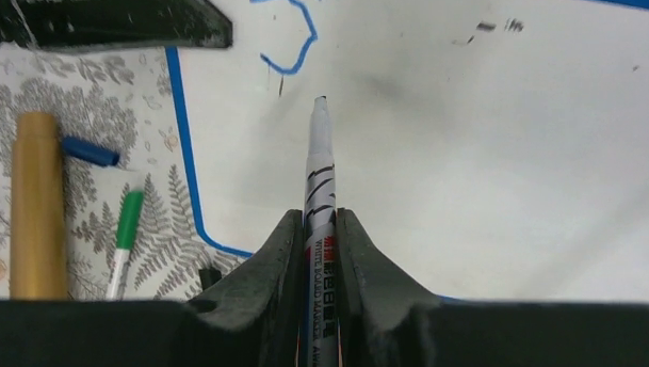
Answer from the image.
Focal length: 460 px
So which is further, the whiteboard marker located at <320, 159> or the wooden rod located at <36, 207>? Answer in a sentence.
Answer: Looking at the whiteboard marker located at <320, 159> and the wooden rod located at <36, 207>, the one further back is the wooden rod.
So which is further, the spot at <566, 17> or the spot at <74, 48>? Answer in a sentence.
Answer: Looking at the spot at <566, 17> and the spot at <74, 48>, the one further back is the spot at <74, 48>.
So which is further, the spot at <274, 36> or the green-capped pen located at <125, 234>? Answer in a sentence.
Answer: Looking at the spot at <274, 36> and the green-capped pen located at <125, 234>, the one further back is the green-capped pen located at <125, 234>.
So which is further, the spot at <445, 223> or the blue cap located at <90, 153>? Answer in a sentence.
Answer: Looking at the spot at <445, 223> and the blue cap located at <90, 153>, the one further back is the blue cap located at <90, 153>.
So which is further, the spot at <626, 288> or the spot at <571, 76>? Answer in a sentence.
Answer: Looking at the spot at <626, 288> and the spot at <571, 76>, the one further back is the spot at <626, 288>.
